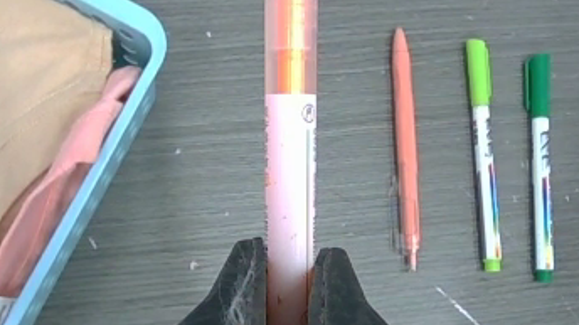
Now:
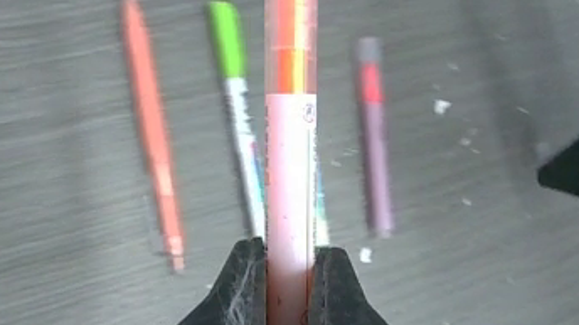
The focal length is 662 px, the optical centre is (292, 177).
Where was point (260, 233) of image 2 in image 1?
[489, 248]
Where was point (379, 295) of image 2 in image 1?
out of view
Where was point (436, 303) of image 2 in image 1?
out of view
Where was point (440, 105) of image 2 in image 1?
out of view
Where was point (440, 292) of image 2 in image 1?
out of view
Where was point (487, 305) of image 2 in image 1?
out of view
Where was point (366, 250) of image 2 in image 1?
out of view
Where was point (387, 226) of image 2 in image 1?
out of view
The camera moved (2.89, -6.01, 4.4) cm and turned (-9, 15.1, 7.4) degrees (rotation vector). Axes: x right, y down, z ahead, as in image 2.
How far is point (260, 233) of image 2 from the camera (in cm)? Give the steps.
In image 1: (489, 248)
Lens distortion: small
Without the rotation = (489, 248) rotated by (9, -15.1, -7.4) degrees = (309, 129)
Shift in y = 129 - 233 = -104 px
Pixels from centre = 129 - 177 = -48 px
Depth = (focal length * move down - pixels from centre * move ahead) / shift = (662 * (-6.01) - (-48) * 4.4) / (-104) = (-3978.62 - (-211.2)) / (-104) = -3767.42 / (-104) = 36.2 cm
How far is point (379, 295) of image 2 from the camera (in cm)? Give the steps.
In image 1: out of view, so can't triangulate
Estimated depth: about 39.6 cm
